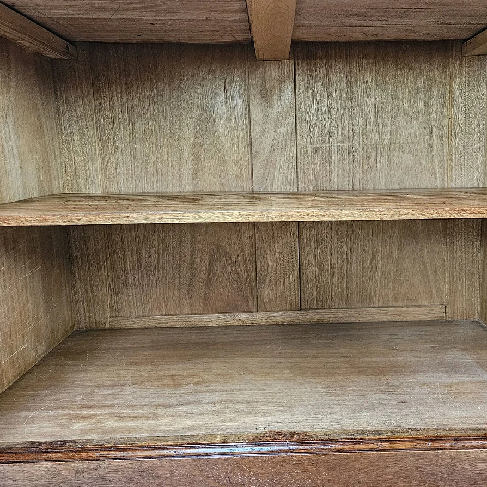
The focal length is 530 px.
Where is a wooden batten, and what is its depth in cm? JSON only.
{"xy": [287, 317], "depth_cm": 122.9}
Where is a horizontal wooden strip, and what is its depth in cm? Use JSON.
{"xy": [268, 447], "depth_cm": 78.5}
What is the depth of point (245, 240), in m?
1.200
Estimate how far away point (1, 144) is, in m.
0.958
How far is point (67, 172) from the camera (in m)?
1.162
